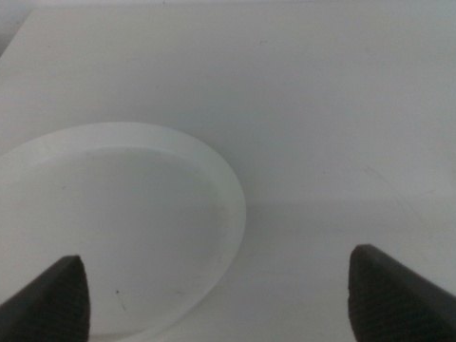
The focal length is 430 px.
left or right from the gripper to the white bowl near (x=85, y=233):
left
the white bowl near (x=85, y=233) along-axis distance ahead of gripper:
0.146 m
